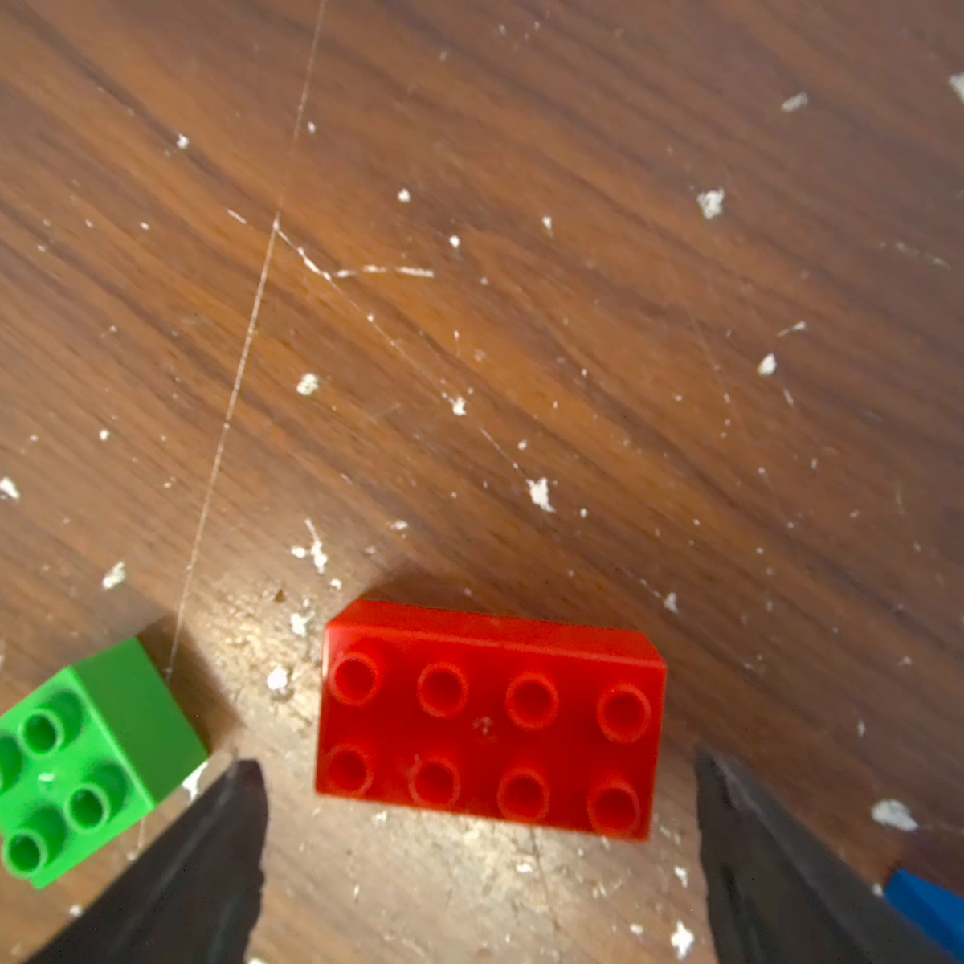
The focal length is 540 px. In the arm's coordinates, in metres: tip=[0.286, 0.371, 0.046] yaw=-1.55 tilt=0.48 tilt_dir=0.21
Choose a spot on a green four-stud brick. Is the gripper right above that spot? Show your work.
Green four-stud brick: at (80, 765)
Where the gripper would land: (470, 779)
Error right in the picture ≈ -0.077 m
Error up in the picture ≈ -0.001 m
Picture right, in the arm's axes = (cos(yaw), sin(yaw)) = (cos(-1.55), sin(-1.55)) = (0.021, -1.000)
Picture up, in the arm's axes = (-sin(yaw), cos(yaw)) = (1.000, 0.021)
Move = error right × picture right + error up × picture up = -0.077 × (0.021, -1.000) + (-0.001) × (1.000, 0.021) = (-0.003, 0.077) m
Goal = tip + move = (0.286, 0.371) + (-0.003, 0.077) = (0.283, 0.448) m
Distance to move = √((-0.003)² + 0.077²) = 0.077 m
Lined up (within 0.02 m)? 0.077 ≥ 0.02, so no
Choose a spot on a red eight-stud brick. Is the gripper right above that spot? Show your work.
Red eight-stud brick: at (489, 722)
Where the gripper would land: (470, 779)
Error right in the picture ≈ 0.004 m
Error up in the picture ≈ 0.010 m
Picture right, in the arm's axes = (cos(yaw), sin(yaw)) = (cos(-1.55), sin(-1.55)) = (0.021, -1.000)
Picture up, in the arm's axes = (-sin(yaw), cos(yaw)) = (1.000, 0.021)
Move = error right × picture right + error up × picture up = 0.004 × (0.021, -1.000) + 0.010 × (1.000, 0.021) = (0.010, -0.004) m
Goal = tip + move = (0.286, 0.371) + (0.010, -0.004) = (0.296, 0.367) m
Distance to move = √(0.010² + (-0.004)²) = 0.011 m
Lined up (within 0.02 m)? 0.011 < 0.02, so yes
